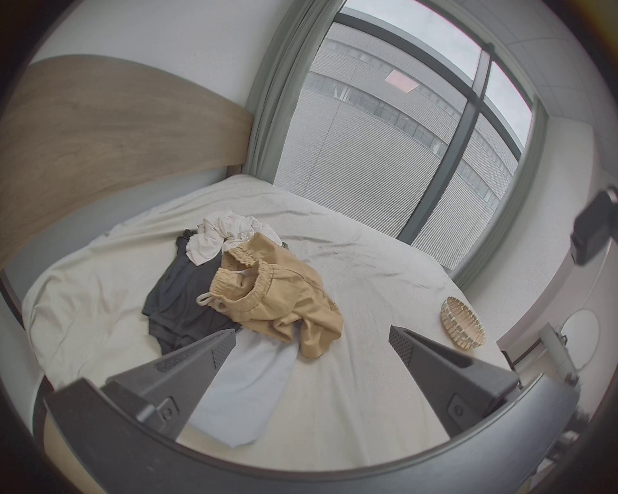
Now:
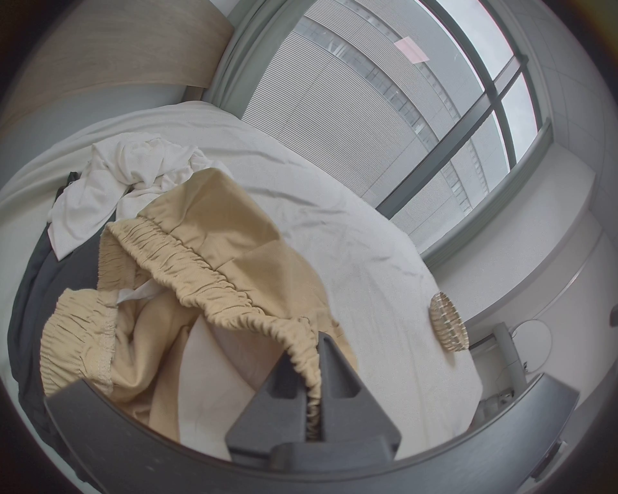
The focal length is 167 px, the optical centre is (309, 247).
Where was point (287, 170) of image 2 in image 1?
[310, 220]
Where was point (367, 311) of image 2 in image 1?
[365, 305]
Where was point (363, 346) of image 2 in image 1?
[357, 324]
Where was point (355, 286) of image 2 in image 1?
[357, 290]
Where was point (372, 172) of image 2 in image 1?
[385, 206]
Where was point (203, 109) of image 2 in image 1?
[245, 182]
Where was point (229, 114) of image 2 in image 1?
[264, 182]
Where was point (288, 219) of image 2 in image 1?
[309, 252]
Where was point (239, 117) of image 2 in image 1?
[272, 180]
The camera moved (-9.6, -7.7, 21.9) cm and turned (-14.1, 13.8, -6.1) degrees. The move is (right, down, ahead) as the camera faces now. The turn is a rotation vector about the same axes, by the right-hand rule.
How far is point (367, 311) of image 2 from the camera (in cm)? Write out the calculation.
Match in image 1: (365, 305)
Lens distortion: small
Corrected for the turn = (365, 305) rotated by (14.1, -13.8, 6.1) degrees = (317, 263)
Shift in x = 317 - 367 = -50 px
Pixels from centre = 317 - 309 = 8 px
Depth = (focal length * move right - pixels from centre * move ahead) / shift = (167 * (-9.6) - 8 * 21.9) / (-50) = (-1603.2 - 175.2) / (-50) = -1778.4 / (-50) = 35.6 cm
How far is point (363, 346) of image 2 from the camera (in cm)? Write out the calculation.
Match in image 1: (357, 324)
Lens distortion: too large to triangulate
Depth ≈ 27.9 cm
